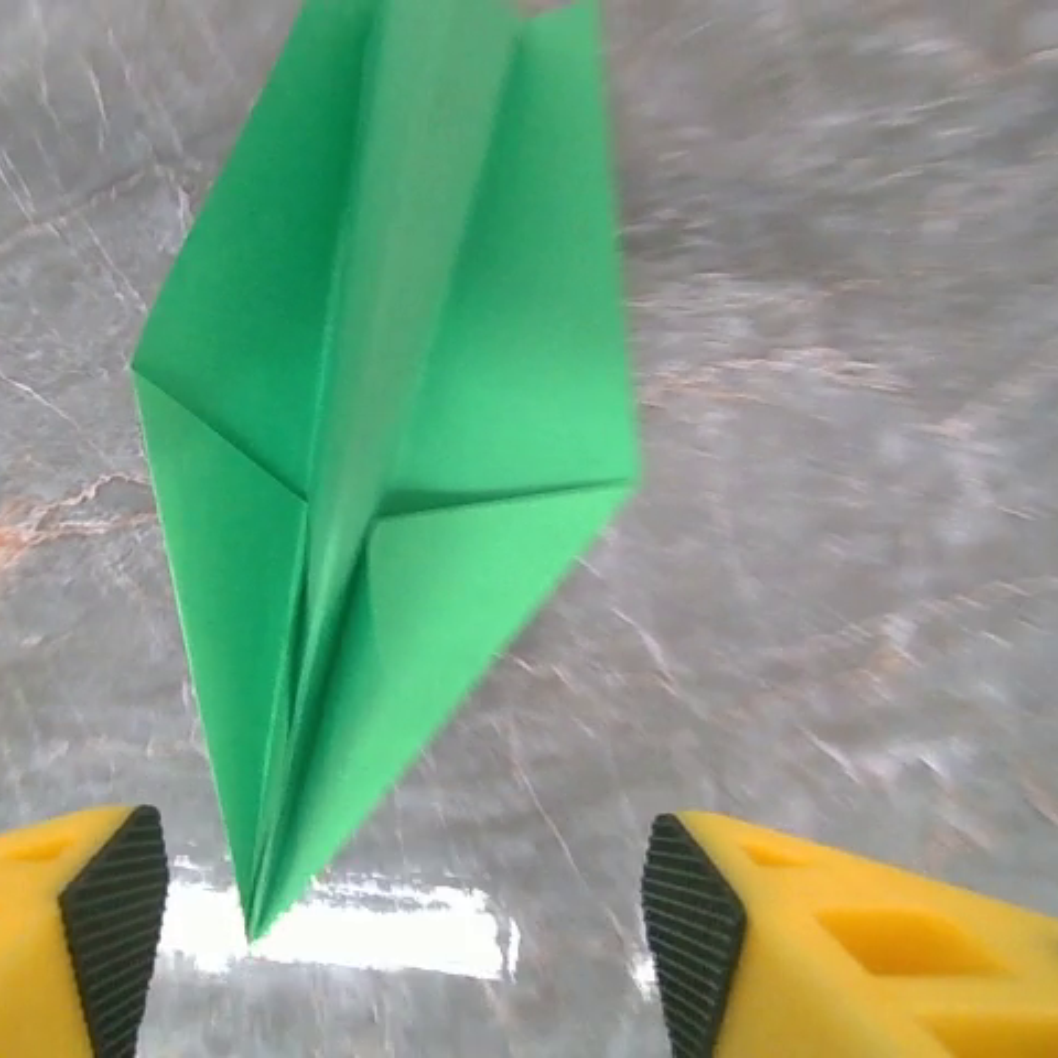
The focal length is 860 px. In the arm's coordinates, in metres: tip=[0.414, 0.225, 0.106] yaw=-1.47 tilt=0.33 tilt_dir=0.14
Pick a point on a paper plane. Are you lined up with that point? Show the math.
Paper plane: pixel (384, 441)
Where the gripper would land: (411, 644)
Offset right in the image ~ -0.006 m
Offset up in the image ~ 0.041 m
Image right, in the arm's axes = (cos(yaw), sin(yaw)) = (cos(-1.47), sin(-1.47)) = (0.101, -0.995)
Image up, in the arm's axes = (-sin(yaw), cos(yaw)) = (0.995, 0.101)
Move = offset right * image right + offset up * image up = -0.006 * (0.101, -0.995) + 0.041 * (0.995, 0.101) = (0.040, 0.010) m
Goal = tip + move = (0.414, 0.225) + (0.040, 0.010) = (0.454, 0.235) m
Length of the move = sqrt(0.040**2 + 0.010**2) = 0.041 m
Lined up (within 0.02 m)? 0.041 >= 0.02, so no
